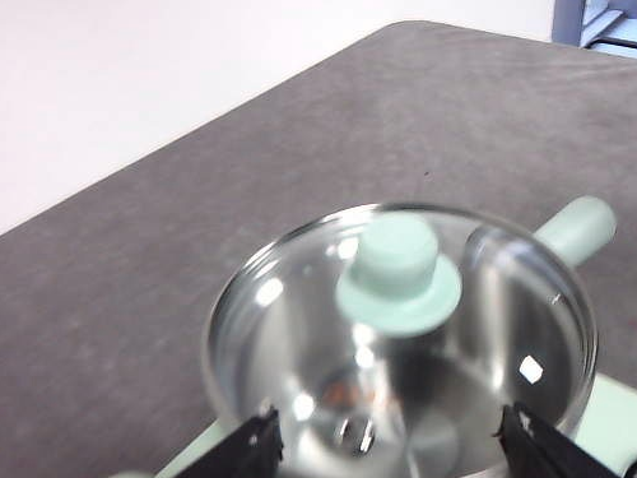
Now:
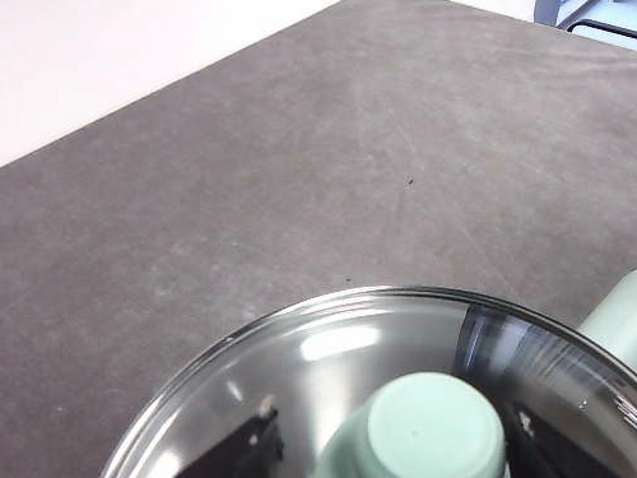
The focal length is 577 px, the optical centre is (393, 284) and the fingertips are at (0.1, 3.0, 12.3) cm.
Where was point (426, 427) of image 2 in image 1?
[394, 232]
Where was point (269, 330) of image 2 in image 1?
[315, 234]
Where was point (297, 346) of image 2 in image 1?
[332, 244]
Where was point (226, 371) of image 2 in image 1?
[292, 255]
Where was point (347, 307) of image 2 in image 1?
[363, 222]
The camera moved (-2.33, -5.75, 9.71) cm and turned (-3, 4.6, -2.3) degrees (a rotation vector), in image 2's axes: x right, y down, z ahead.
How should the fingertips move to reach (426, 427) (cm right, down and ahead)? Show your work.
Match in image 1: (394, 232)
Lens distortion: small
With the camera's turn undone = (394, 232) rotated by (3, -4.6, 2.3) degrees = (350, 200)
Shift in y = 200 - 427 = -227 px
Pixels from centre = 200 - 284 = -84 px
Depth = (focal length * move down - pixels from centre * move ahead) / shift = (577 * (-5.75) - (-84) * 9.71) / (-227) = (-3317.75 - (-815.64)) / (-227) = -2502.11 / (-227) = 11.0 cm
Right of the camera = (x - centre x) * depth / focal length = (426 - 393) * 11.0 / 577 = 0.6 cm
Down from the camera = (y - centre y) * depth / focal length = (427 - 284) * 11.0 / 577 = 2.7 cm
From the fingertips = (right, down, depth) - fingertips = (0.6, 2.7, 11.0) - (0.1, 3.0, 12.3) = (0.5, -0.3, -1.3) cm
Would closing now pinch that exact spot? yes
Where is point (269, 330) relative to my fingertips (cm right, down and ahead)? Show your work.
Match in image 1: (315, 234)
Lens distortion: small
With the camera's turn undone = (315, 234) rotated by (3, -4.6, 2.3) degrees = (269, 198)
Shift in y = 198 - 330 = -132 px
Pixels from centre = 198 - 284 = -86 px
Depth = (focal length * move down - pixels from centre * move ahead) / shift = (577 * (-5.75) - (-86) * 9.71) / (-132) = (-3317.75 - (-835.06)) / (-132) = -2482.69 / (-132) = 18.8 cm
Right of the camera = (x - centre x) * depth / focal length = (269 - 393) * 18.8 / 577 = -4.0 cm
Down from the camera = (y - centre y) * depth / focal length = (330 - 284) * 18.8 / 577 = 1.5 cm
From the fingertips = (right, down, depth) - fingertips = (-4.0, 1.5, 18.8) - (0.1, 3.0, 12.3) = (-4.1, -1.5, 6.5) cm
Would closing now pinch that exact spot? no
